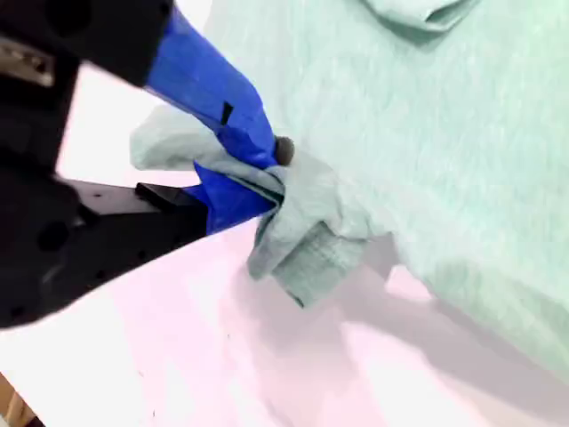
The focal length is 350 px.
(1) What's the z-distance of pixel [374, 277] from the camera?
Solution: 0.129 meters.
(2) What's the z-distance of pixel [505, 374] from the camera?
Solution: 0.108 meters.
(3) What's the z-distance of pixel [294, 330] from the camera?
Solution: 0.149 meters.
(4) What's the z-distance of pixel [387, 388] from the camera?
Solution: 0.129 meters.
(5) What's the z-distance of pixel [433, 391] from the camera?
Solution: 0.120 meters.
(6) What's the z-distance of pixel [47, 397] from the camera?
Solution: 0.249 meters.
